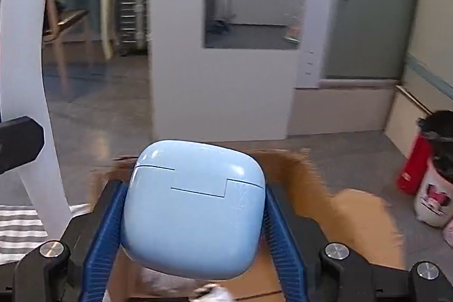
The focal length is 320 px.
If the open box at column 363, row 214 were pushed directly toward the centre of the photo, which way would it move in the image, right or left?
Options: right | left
left
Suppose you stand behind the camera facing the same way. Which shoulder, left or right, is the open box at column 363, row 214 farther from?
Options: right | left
left
